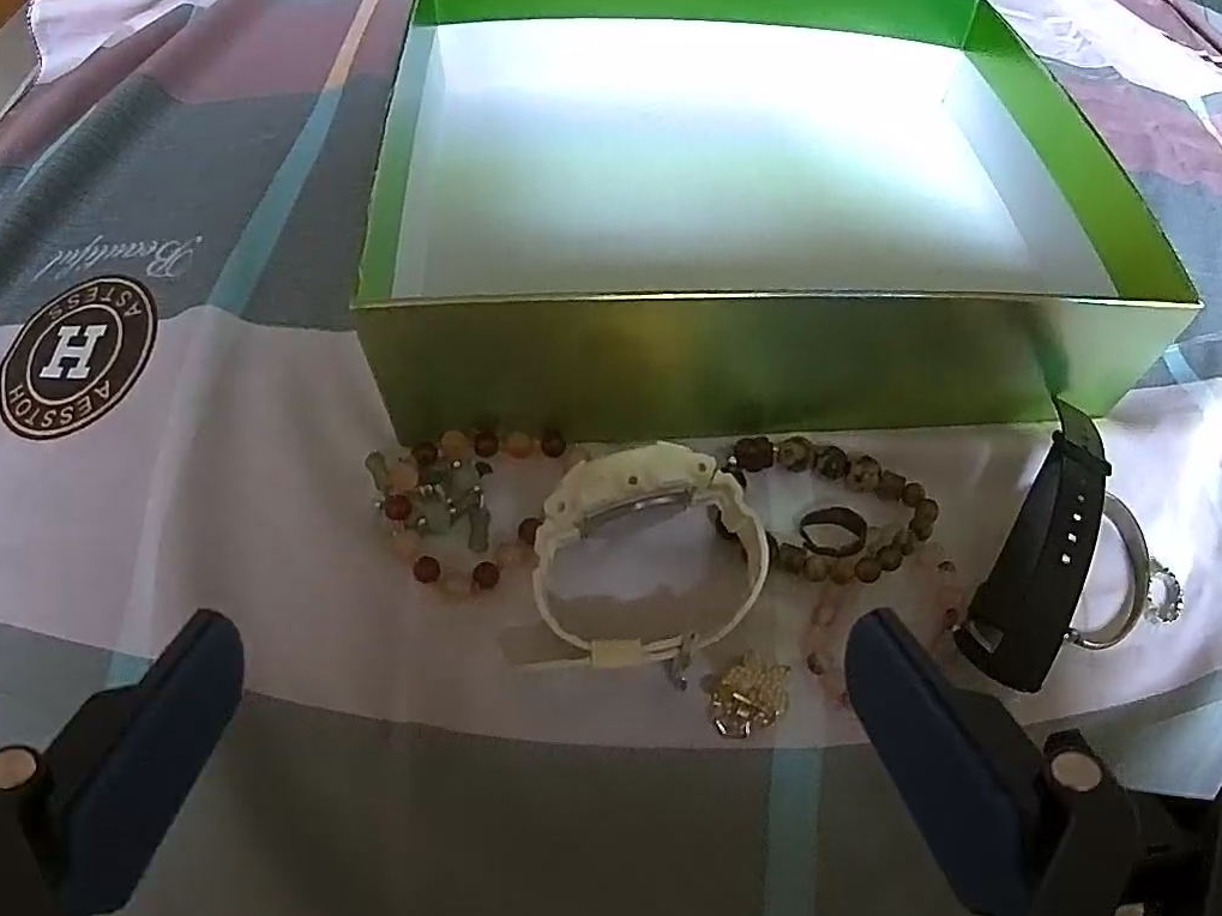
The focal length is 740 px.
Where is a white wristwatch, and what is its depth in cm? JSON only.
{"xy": [644, 480], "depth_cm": 19.0}
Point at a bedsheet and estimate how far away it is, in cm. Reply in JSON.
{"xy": [451, 902], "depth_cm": 16.4}
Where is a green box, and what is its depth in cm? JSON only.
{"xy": [676, 198], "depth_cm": 29.6}
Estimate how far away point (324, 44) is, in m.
0.38
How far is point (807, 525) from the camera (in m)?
0.22
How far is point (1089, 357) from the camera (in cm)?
19.9
